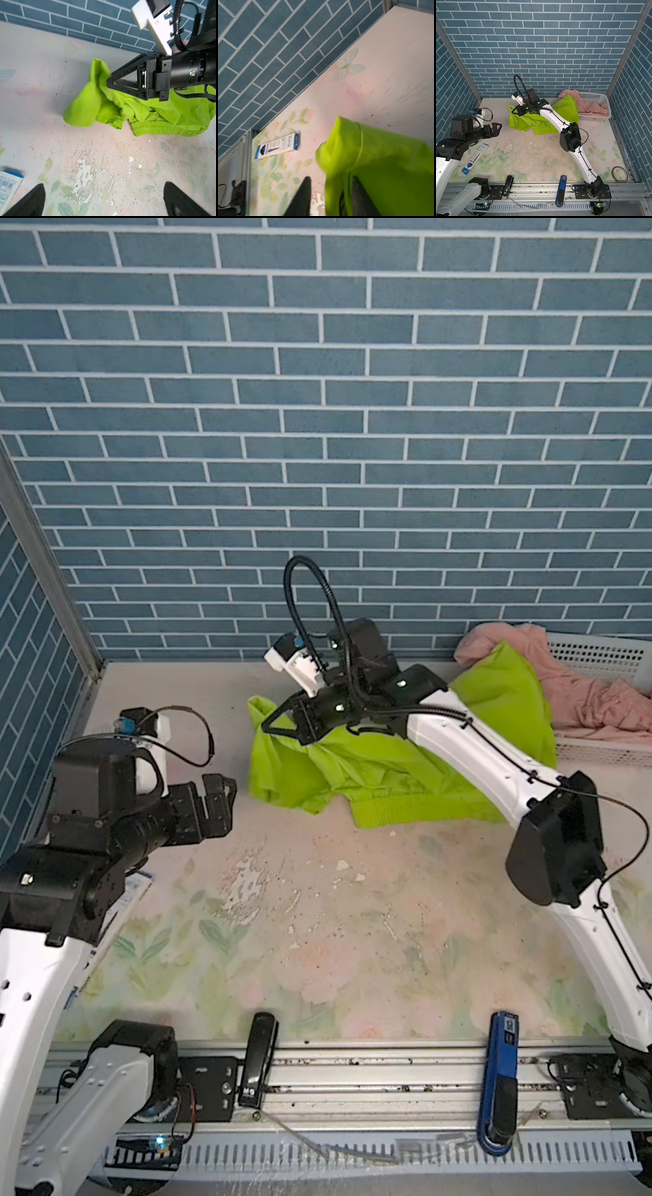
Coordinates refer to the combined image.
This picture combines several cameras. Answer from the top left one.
- How far ahead of the fingertips is the lime-green shorts at (169, 112), measured along the gripper's pointing direction? A rough figure will do.
- 30 centimetres
- left/right distance from the fingertips to the lime-green shorts at (169, 112)
A rough figure will do.
- Right 22 centimetres
